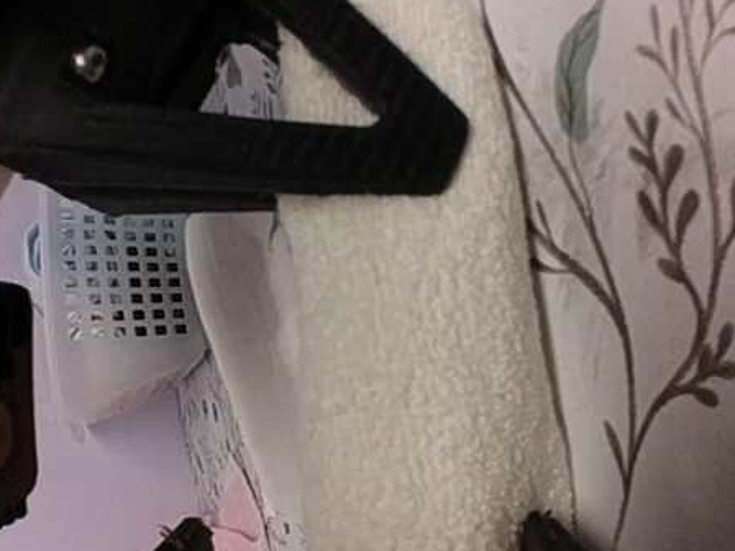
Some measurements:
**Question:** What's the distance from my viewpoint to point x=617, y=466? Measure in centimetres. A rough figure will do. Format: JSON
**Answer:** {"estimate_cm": 9}

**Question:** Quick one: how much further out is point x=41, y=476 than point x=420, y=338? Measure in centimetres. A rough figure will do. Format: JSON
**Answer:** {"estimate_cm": 37}

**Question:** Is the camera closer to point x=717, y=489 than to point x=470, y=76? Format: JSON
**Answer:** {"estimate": true}

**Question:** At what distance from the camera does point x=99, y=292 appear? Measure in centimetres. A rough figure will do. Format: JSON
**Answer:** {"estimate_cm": 31}

